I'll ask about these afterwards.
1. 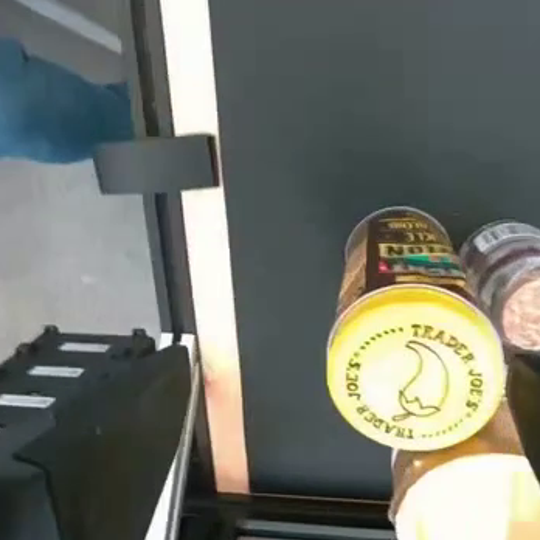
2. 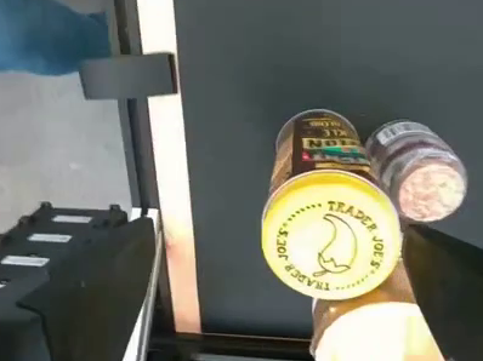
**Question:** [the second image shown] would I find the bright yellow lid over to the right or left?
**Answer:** right

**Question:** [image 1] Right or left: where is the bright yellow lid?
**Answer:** right

